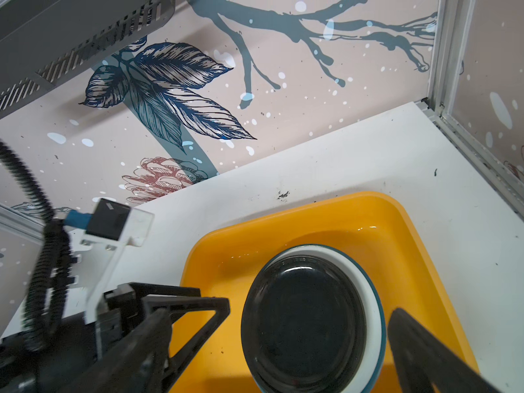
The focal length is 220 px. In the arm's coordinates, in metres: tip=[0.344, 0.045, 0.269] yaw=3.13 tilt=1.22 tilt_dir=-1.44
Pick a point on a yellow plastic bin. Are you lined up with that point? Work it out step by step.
Yellow plastic bin: pixel (363, 224)
Spot straight below the gripper: (348, 371)
Error right in the picture ≈ 0.055 m
Error up in the picture ≈ 0.183 m
Picture right, in the arm's axes = (cos(yaw), sin(yaw)) = (cos(3.13), sin(3.13)) = (-1.000, 0.012)
Picture up, in the arm's axes = (-sin(yaw), cos(yaw)) = (-0.012, -1.000)
Move = error right × picture right + error up × picture up = 0.055 × (-1.000, 0.012) + 0.183 × (-0.012, -1.000) = (-0.057, -0.182) m
Target = tip + move = (0.344, 0.045) + (-0.057, -0.182) = (0.287, -0.137) m
Distance to move = √((-0.057)² + (-0.182)²) = 0.191 m
Lined up (within 0.02 m)? 0.191 ≥ 0.02, so no
